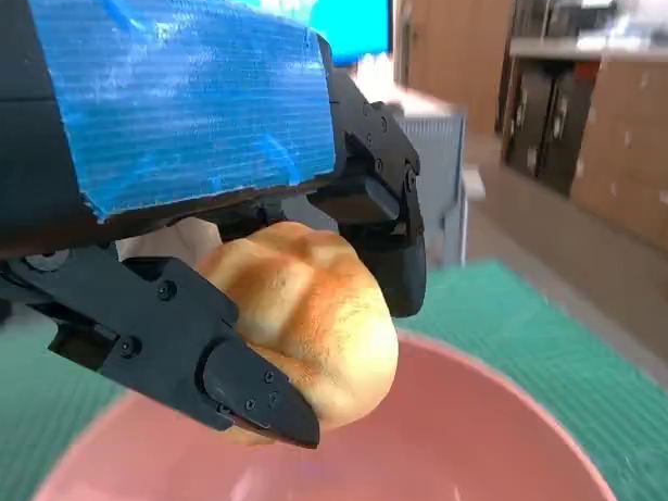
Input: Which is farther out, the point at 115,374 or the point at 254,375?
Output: The point at 254,375
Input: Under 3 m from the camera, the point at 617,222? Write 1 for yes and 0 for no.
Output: 1
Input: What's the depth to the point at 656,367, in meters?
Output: Roughly 1.35 m
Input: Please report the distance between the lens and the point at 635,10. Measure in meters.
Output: Roughly 2.35 m
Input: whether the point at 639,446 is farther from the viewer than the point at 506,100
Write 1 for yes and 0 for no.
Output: 0
